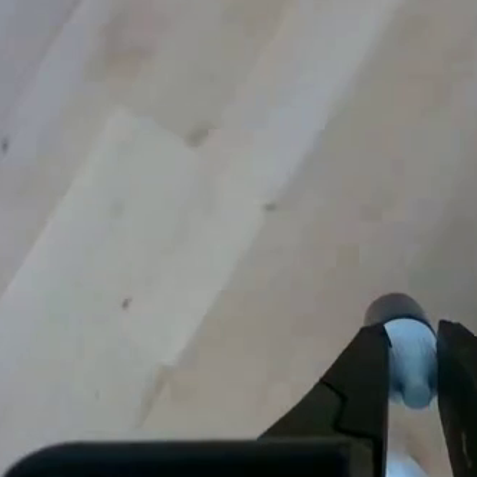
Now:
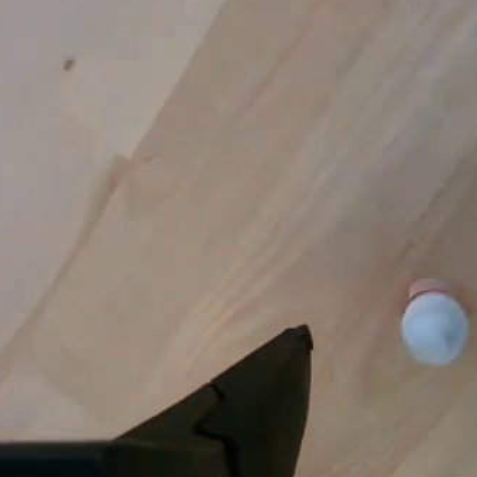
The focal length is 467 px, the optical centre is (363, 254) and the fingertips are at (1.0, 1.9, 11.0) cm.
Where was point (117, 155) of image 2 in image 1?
[162, 364]
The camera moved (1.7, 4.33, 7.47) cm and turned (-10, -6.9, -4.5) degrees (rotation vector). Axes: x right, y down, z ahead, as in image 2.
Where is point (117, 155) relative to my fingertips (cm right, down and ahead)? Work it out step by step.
Match in image 1: (162, 364)
Lens distortion: small
With the camera's turn undone = (162, 364) rotated by (10, 6.9, 4.5) degrees = (225, 265)
Shift in y = 265 - 155 = 110 px
Pixels from centre = 265 - 254 = 11 px
Depth = (focal length * move down - pixels from centre * move ahead) / shift = (467 * 4.33 - 11 * 7.47) / 110 = (2022.11 - 82.17) / 110 = 1939.94 / 110 = 17.6 cm
Right of the camera = (x - centre x) * depth / focal length = (117 - 363) * 17.6 / 467 = -9.3 cm
Down from the camera = (y - centre y) * depth / focal length = (155 - 254) * 17.6 / 467 = -3.7 cm
Offset = (right, down, depth) - fingertips = (-9.3, -3.7, 17.6) - (1.0, 1.9, 11.0) = (-10.3, -5.6, 6.6) cm
Between the fingers? no
